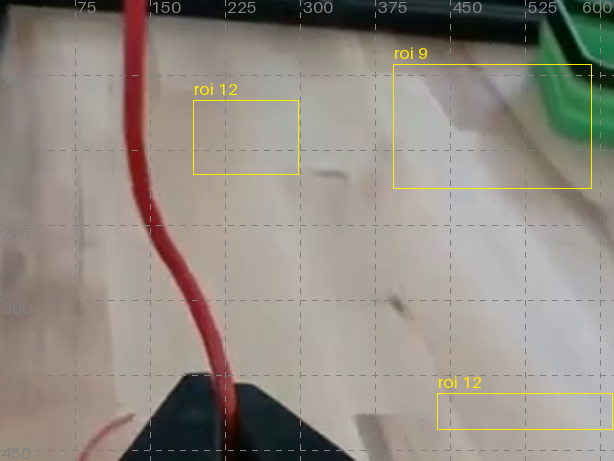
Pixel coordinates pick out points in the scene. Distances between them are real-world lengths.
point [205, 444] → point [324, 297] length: 0.247 m
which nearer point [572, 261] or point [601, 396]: point [601, 396]
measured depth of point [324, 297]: 0.325 m
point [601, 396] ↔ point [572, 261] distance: 0.087 m
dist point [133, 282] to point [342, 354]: 0.092 m
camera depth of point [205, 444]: 0.079 m
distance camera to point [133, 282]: 0.301 m
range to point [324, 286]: 0.332 m
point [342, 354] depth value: 0.303 m
